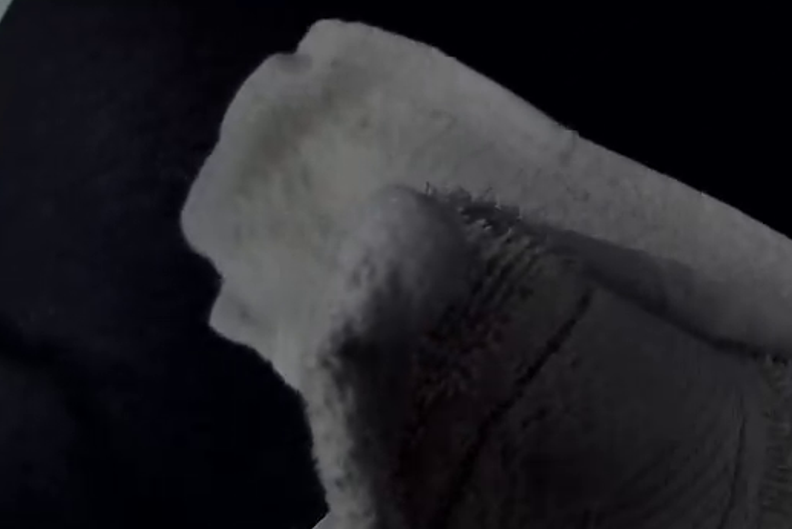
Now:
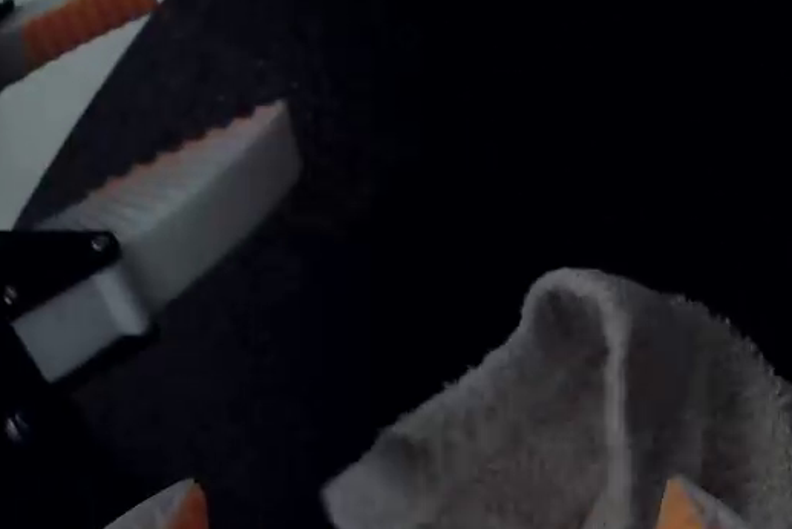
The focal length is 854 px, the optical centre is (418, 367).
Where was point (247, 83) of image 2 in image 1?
[77, 16]
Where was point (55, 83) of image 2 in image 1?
out of view
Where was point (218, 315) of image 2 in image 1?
[61, 173]
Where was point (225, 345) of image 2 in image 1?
[66, 191]
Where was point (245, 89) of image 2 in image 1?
[76, 20]
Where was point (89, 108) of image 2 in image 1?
out of view
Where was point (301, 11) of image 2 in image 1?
out of view
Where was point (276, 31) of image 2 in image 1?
out of view
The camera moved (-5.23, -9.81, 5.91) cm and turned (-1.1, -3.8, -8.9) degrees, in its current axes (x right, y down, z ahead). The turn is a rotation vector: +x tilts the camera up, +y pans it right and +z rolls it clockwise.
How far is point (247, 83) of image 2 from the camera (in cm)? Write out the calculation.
In image 1: (77, 16)
Lens distortion: too large to triangulate
Estimated depth ≈ 31.1 cm
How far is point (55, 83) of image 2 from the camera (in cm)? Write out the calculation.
In image 1: out of view, so can't triangulate
Estimated depth ≈ 42.3 cm
